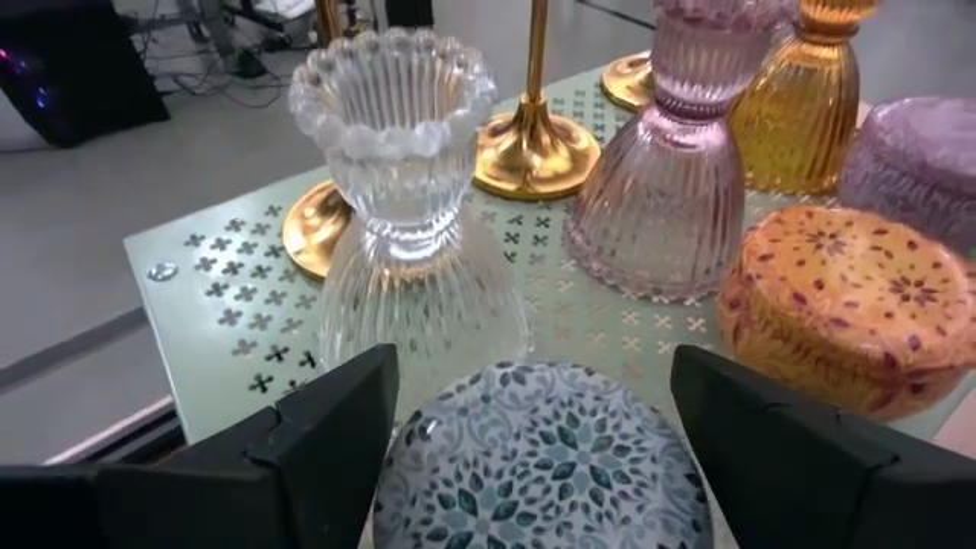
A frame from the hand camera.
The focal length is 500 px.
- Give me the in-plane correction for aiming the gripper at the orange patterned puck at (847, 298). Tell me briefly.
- Correction is 3.2 inches right and 0.3 inches up.
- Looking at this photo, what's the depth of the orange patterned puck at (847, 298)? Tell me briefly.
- Depth: 4.9 inches.
